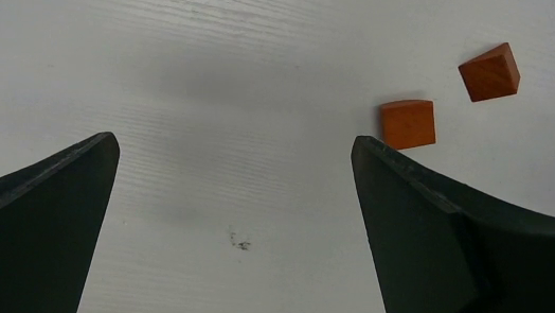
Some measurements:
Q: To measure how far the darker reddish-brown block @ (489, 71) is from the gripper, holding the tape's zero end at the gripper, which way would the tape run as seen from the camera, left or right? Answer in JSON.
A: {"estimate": "right"}
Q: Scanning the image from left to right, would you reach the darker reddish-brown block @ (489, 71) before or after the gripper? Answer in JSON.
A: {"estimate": "after"}
